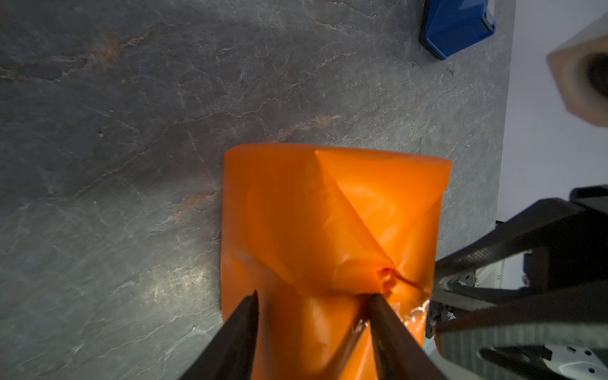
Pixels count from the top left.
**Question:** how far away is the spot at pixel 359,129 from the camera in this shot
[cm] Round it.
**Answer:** 25 centimeters

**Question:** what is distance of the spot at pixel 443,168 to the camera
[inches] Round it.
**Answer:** 4 inches

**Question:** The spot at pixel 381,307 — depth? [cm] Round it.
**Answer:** 8 centimeters

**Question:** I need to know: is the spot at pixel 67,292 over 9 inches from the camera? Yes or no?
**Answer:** no

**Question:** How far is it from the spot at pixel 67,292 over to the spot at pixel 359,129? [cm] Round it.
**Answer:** 27 centimeters

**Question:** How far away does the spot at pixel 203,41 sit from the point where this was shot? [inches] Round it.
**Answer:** 6 inches

